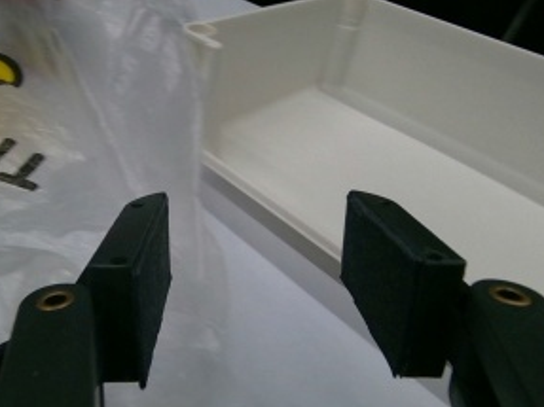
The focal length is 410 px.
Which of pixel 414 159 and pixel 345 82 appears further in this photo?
pixel 345 82

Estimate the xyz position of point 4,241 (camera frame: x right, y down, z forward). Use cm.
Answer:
(-13.6, 1.9, 19.5)

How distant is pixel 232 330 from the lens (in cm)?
18.9

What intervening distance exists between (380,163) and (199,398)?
213mm

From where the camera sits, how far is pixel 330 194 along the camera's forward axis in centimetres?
27.5

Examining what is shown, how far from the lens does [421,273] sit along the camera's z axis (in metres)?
0.07

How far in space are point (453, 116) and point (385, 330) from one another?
30.3cm

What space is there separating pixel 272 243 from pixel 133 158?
10.7 centimetres

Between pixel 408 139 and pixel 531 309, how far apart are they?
0.30 metres

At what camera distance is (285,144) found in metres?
0.31

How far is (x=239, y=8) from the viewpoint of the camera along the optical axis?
1.715 feet

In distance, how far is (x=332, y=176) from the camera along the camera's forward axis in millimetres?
290

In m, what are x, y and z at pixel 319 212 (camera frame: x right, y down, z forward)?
(0.028, 0.006, 0.259)

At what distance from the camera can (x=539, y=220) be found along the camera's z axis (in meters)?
0.30

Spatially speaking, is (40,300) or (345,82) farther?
(345,82)

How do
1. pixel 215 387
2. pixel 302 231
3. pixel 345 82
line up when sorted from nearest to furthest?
pixel 215 387 < pixel 302 231 < pixel 345 82

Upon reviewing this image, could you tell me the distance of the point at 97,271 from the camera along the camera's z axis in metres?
0.07

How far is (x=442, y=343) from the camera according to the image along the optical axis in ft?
0.26

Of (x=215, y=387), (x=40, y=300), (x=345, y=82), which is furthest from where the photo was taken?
(x=345, y=82)

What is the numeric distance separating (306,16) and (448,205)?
0.564 feet

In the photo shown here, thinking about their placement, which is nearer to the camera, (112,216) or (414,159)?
(112,216)

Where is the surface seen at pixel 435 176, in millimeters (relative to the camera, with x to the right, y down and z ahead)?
(117, -20, 314)

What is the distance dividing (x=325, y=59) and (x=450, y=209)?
0.17 m
